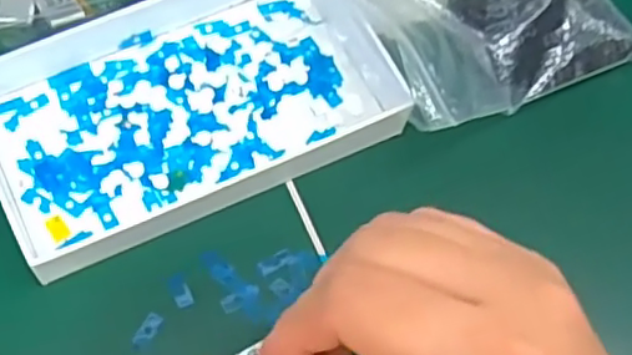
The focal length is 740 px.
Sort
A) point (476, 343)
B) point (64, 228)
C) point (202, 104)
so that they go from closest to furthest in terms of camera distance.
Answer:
point (476, 343), point (64, 228), point (202, 104)

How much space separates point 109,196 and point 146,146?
0.028m

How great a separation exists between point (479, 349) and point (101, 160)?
0.203 meters

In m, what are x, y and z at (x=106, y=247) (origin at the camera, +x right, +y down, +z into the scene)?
(-0.090, 0.030, 0.308)

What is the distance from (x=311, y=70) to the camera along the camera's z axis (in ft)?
1.165

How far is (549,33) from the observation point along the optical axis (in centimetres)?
35.8

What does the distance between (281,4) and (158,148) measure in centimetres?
9.7

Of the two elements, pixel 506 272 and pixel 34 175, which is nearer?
pixel 506 272

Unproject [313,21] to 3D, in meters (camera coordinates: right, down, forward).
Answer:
(-0.003, -0.074, 0.368)

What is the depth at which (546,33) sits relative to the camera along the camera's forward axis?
0.358 meters

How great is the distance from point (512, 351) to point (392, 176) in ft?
0.617

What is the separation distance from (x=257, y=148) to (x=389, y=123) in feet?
0.191

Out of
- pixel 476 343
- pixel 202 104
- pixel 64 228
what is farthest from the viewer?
pixel 202 104

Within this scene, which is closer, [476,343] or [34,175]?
[476,343]

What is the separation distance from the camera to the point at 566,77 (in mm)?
357

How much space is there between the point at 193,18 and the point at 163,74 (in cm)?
3.4

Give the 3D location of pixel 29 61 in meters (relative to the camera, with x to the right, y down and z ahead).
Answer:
(-0.131, -0.053, 0.329)

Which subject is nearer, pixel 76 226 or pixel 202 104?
pixel 76 226

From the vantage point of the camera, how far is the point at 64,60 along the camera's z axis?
335mm

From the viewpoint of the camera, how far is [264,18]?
365 mm

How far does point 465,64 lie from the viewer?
1.082 ft

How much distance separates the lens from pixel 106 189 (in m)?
0.316

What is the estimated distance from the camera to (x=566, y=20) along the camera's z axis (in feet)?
1.180
